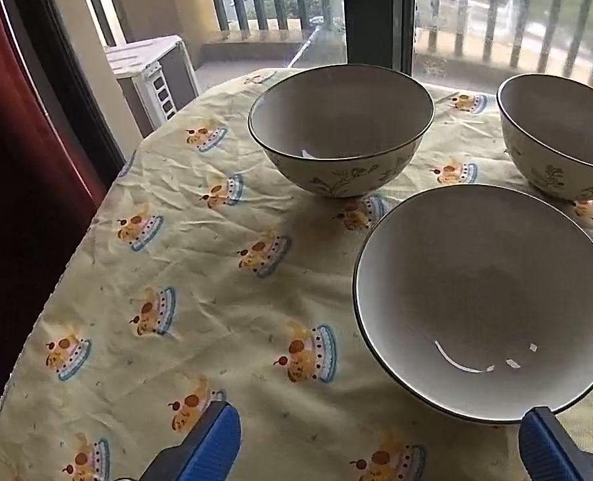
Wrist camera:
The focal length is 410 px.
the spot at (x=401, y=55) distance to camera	55.6 cm
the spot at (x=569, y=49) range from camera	43.8 cm
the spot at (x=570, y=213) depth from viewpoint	26.7 cm
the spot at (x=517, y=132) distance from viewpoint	23.5 cm
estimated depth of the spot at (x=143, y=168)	35.2 cm
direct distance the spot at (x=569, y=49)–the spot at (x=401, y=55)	24.9 cm
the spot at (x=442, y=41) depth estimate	53.6 cm
